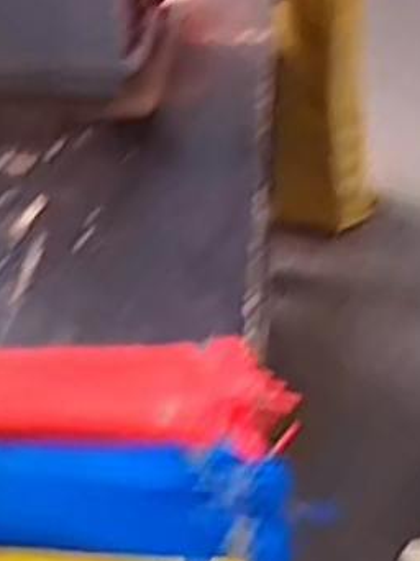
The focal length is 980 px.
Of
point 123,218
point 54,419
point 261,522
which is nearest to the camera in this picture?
point 261,522

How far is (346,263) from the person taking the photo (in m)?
1.526

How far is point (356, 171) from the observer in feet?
4.882

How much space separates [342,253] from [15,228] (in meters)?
0.905

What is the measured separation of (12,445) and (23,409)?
21mm

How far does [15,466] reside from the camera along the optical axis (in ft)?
1.606

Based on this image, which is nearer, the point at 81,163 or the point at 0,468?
the point at 0,468

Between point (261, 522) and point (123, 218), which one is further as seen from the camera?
point (123, 218)

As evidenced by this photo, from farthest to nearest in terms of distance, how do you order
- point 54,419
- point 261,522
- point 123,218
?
1. point 123,218
2. point 54,419
3. point 261,522

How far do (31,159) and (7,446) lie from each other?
1.049 ft

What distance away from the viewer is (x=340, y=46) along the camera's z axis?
132.5cm

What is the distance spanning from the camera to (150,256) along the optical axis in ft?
2.265

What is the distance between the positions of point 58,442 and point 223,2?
0.615 metres

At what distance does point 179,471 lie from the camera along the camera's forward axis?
48.4 cm

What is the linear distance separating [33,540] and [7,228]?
0.286m

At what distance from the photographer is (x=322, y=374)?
1283 millimetres

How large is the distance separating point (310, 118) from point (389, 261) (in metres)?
0.277

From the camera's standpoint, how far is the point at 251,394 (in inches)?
20.71

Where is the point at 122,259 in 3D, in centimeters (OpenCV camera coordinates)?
(-6.2, -1.4, 68.4)

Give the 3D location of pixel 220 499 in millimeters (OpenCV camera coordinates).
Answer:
(4, 101, 468)

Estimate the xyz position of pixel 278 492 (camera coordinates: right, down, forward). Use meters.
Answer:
(0.031, 0.099, 0.472)

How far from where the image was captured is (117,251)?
27.05 inches

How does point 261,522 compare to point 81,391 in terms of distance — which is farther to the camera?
point 81,391
